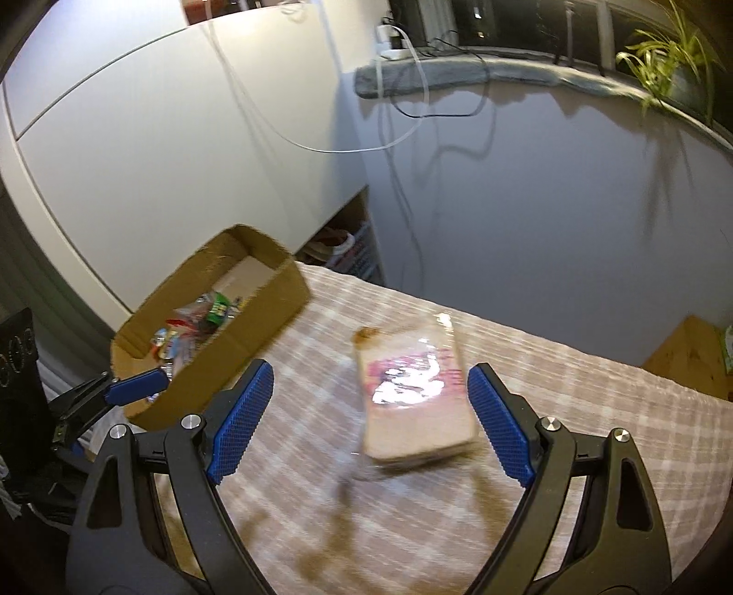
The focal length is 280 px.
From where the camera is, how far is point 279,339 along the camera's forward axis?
0.952 feet

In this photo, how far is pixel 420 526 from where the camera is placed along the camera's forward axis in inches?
5.84

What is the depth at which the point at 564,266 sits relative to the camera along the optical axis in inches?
21.62

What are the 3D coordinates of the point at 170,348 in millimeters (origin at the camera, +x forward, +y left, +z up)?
(282, 246, -74)

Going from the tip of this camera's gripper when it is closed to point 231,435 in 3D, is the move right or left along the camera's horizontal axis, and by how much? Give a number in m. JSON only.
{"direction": "left", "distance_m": 0.042}

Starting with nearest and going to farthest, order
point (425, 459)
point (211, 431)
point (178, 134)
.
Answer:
point (211, 431), point (425, 459), point (178, 134)

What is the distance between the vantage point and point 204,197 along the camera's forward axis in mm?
386

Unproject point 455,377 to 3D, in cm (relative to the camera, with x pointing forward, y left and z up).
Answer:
(18.0, -5.9, -6.0)

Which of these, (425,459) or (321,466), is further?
(321,466)

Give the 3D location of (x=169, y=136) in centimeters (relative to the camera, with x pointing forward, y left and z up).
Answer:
(29.5, 29.5, 22.6)

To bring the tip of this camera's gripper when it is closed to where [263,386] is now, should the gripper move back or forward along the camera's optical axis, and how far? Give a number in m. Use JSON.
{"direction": "back", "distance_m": 0.029}

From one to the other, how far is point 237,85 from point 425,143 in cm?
40.6

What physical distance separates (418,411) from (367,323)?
0.396 feet

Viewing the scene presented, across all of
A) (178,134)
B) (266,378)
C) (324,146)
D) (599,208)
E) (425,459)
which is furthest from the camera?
(324,146)

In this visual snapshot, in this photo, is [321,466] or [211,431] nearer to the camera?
[211,431]

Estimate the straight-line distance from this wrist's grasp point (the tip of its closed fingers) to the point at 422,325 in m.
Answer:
0.092

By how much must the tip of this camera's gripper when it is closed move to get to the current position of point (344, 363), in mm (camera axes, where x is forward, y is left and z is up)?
(126, 24, -33)

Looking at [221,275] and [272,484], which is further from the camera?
[221,275]

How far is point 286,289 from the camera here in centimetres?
28.0

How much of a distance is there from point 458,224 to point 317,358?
53.8cm

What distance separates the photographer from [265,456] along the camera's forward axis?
20.5 cm

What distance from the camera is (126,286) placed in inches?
12.17

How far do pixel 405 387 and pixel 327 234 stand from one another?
67.1cm

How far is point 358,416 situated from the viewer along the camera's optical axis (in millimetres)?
219

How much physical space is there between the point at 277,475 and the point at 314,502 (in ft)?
0.133

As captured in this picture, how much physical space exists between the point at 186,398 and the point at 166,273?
24.3cm

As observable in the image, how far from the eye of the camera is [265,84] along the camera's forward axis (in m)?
0.389
